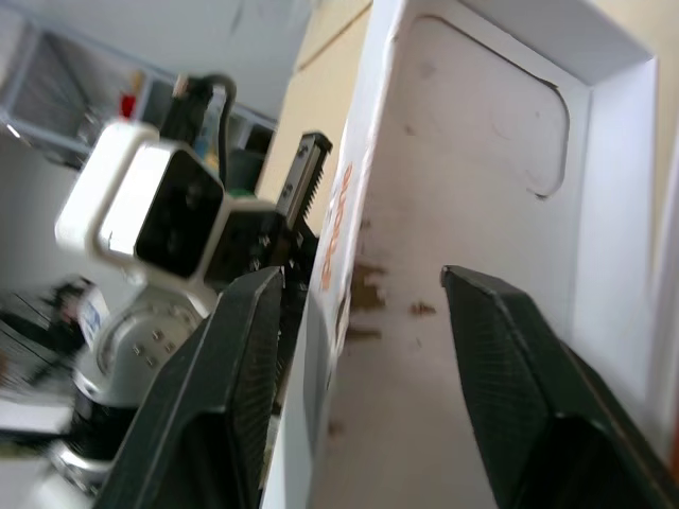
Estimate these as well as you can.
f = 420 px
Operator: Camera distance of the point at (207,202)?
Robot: 15.6 centimeters
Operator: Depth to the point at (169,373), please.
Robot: 6.3 centimeters
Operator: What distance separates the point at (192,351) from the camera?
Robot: 6.6 centimeters
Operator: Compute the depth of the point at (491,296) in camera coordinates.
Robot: 7.4 centimeters
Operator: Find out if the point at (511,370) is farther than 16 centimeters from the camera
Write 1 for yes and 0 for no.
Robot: 0
